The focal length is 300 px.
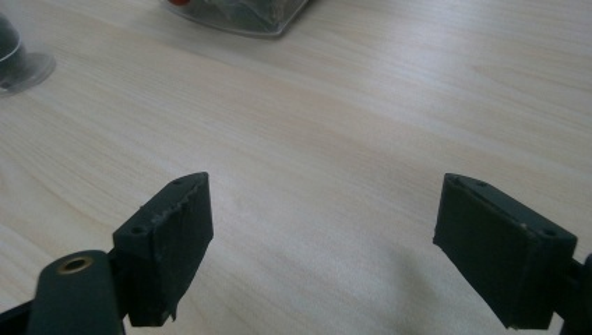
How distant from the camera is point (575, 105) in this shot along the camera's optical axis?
16.2 centimetres

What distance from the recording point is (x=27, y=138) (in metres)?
0.17

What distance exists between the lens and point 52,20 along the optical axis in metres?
0.24

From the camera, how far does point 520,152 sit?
0.15 metres

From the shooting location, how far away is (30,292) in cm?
11.7

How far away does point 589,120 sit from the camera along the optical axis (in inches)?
6.12

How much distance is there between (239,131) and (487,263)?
0.406ft

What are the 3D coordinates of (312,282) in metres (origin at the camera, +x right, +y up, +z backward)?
(0.006, -0.044, -0.116)

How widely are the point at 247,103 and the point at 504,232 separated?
5.42 inches

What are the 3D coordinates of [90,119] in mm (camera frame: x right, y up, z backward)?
(-117, 27, -172)

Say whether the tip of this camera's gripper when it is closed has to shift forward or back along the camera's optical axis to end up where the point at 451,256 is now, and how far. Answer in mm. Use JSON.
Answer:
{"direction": "back", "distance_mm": 25}

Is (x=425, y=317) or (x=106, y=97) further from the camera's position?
(x=106, y=97)

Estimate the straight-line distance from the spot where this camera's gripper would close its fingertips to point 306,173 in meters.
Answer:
0.03

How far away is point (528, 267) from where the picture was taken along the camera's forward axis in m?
0.06

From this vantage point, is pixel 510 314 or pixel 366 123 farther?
pixel 366 123

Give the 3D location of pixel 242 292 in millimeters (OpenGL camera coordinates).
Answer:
(-20, -47, -115)

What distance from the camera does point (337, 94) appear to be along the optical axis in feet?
0.57

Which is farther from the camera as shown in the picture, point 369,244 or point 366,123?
point 366,123

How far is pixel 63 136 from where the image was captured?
165 millimetres

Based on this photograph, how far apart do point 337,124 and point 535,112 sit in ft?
0.35

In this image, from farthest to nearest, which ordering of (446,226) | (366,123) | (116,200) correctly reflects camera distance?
(366,123)
(116,200)
(446,226)

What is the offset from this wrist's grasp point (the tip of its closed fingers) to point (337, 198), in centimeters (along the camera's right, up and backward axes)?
(1.0, -0.8, -2.3)

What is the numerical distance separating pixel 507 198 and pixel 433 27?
0.17 meters

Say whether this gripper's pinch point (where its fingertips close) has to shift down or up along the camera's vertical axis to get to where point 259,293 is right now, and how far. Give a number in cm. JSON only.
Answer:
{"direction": "down", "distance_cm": 4.1}

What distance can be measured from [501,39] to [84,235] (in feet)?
0.86

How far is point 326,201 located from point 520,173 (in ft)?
0.30

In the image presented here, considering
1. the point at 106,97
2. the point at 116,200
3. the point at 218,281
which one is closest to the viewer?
the point at 218,281
